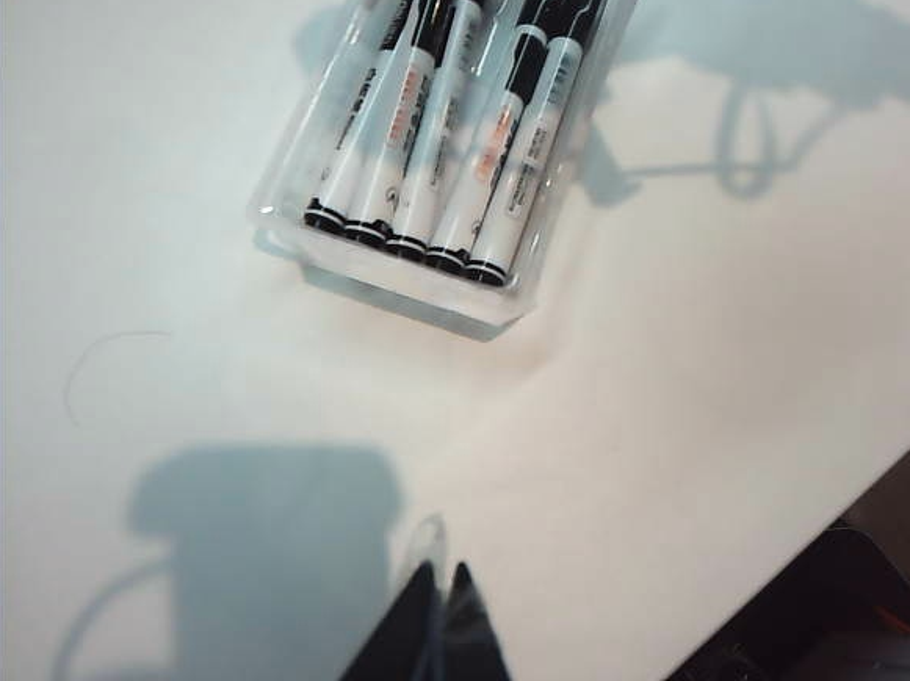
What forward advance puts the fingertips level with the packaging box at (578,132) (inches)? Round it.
Roughly 9 in ahead of the tips.

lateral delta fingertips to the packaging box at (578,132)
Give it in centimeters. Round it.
About 4 cm right, I think.

